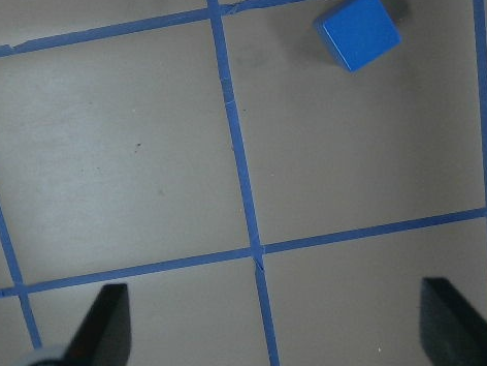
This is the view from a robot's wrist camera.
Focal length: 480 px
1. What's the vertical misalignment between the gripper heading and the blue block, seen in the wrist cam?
10.3 cm up
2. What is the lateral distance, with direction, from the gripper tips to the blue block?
8.5 cm right
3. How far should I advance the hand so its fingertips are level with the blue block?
24.3 cm
